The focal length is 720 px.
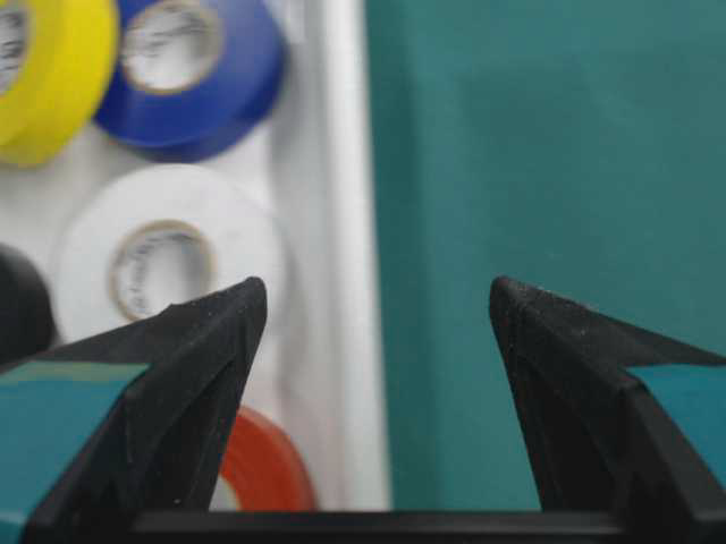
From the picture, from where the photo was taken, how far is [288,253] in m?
0.253

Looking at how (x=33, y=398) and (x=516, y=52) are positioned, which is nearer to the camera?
(x=33, y=398)

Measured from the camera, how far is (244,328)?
0.485ft

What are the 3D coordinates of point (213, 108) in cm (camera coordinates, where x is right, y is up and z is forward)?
(-4.7, 5.4, 24.6)

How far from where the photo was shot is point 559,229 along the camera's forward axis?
0.782ft

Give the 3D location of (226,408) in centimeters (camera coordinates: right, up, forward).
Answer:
(-2.5, -2.7, 14.0)

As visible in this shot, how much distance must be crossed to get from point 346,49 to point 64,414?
0.517 ft

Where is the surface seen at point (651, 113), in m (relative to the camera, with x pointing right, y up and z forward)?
(0.100, 0.051, 0.240)

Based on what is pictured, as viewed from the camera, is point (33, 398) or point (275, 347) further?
point (275, 347)

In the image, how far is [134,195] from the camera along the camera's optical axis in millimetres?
261

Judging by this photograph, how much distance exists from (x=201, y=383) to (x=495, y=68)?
175 millimetres

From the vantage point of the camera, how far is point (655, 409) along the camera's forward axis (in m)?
0.090

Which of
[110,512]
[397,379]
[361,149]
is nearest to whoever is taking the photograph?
[110,512]

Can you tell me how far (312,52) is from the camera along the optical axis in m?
0.262

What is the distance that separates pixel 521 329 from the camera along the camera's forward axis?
141 millimetres

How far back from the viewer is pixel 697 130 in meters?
0.236

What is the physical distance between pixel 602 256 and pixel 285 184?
11.1cm

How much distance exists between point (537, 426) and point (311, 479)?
0.117 m

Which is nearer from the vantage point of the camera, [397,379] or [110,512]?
[110,512]

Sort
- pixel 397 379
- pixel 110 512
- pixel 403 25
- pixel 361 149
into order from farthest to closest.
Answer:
pixel 403 25, pixel 397 379, pixel 361 149, pixel 110 512

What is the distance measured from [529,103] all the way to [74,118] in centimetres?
15.4

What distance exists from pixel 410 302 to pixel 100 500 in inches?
6.43

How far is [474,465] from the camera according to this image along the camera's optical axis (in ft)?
0.751
